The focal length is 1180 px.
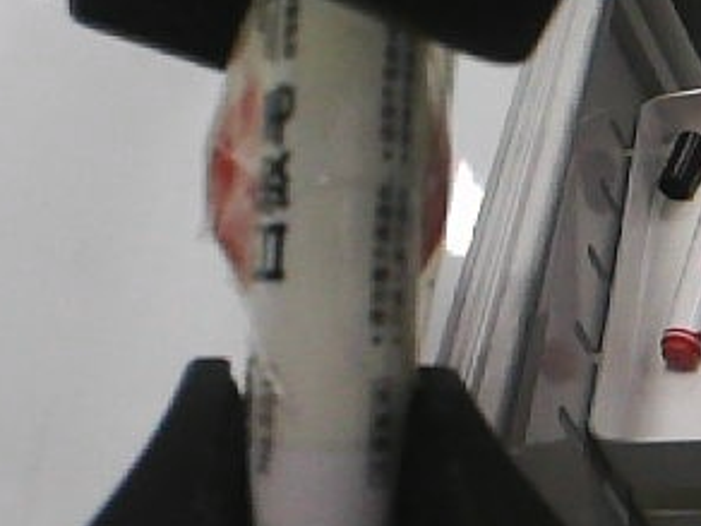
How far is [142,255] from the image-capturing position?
0.942 feet

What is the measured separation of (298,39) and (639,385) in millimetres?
397

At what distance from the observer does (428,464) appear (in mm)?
96

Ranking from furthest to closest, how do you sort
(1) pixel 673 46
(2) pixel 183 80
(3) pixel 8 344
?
(1) pixel 673 46
(2) pixel 183 80
(3) pixel 8 344

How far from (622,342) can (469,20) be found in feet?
1.345

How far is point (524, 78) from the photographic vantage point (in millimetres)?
358

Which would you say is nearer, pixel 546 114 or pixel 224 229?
pixel 224 229

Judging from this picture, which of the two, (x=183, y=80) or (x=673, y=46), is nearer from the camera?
(x=183, y=80)

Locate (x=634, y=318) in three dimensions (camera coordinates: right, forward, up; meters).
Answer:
(0.119, 0.504, -0.022)

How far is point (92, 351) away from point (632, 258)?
1.029ft

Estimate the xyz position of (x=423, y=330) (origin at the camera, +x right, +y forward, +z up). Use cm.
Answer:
(1.8, 29.5, -1.6)

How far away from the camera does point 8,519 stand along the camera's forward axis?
0.244 m

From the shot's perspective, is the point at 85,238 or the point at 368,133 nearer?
the point at 368,133

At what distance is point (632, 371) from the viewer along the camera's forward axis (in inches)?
19.04

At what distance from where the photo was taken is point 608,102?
0.551 metres

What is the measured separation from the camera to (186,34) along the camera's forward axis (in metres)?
0.121

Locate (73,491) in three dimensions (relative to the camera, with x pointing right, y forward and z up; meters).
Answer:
(-0.057, 0.250, -0.046)

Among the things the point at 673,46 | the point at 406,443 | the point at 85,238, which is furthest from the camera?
the point at 673,46

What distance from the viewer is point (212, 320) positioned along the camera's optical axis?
0.281 m

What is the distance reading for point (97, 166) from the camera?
0.984ft

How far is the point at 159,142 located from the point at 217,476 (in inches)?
8.89

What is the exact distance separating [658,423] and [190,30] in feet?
1.240
